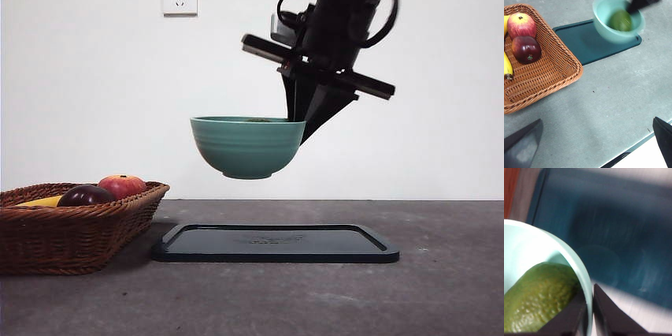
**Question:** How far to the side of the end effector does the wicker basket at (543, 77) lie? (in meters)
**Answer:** left: 0.135

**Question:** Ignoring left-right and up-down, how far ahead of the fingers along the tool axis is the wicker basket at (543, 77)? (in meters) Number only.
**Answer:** 0.263

